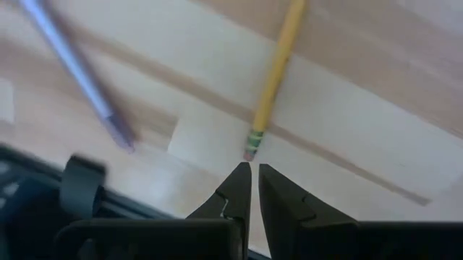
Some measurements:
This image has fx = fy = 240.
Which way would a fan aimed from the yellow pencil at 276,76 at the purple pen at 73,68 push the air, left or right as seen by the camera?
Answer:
Left
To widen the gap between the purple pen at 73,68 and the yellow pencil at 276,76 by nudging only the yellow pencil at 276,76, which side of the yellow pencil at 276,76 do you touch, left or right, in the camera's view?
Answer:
Left
